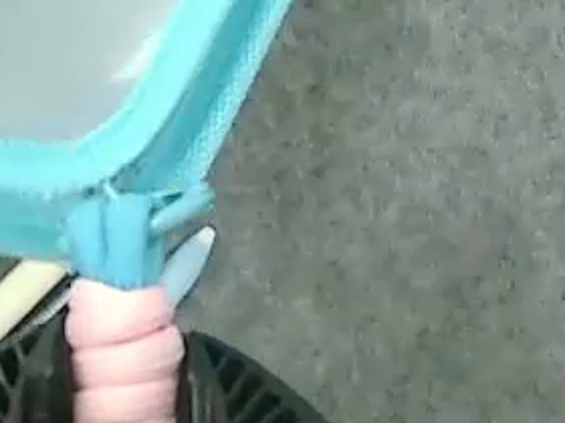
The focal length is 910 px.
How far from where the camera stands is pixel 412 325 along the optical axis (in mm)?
319

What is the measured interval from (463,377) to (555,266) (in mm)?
54

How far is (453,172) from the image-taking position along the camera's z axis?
0.327 metres

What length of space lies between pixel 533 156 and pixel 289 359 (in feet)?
0.385

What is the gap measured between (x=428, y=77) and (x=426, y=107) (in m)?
0.011

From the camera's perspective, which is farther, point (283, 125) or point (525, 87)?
point (525, 87)

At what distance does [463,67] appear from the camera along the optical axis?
33.0cm

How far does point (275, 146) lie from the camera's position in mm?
303

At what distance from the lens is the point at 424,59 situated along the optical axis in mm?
324

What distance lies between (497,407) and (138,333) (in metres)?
0.232

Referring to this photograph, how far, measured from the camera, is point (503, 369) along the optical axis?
33.1 centimetres

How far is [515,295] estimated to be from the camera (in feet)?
1.096

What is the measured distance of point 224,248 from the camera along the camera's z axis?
11.60 inches

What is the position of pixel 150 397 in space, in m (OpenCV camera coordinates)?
(-0.018, 0.026, 0.123)

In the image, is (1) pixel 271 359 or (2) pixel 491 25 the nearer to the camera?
(1) pixel 271 359

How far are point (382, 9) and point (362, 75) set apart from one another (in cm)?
2.5

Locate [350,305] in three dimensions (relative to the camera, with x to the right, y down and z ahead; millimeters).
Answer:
(23, 32, 310)

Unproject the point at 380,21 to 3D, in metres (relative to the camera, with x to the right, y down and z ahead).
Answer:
(0.033, -0.066, 0.318)

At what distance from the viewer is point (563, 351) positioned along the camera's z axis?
1.117 ft
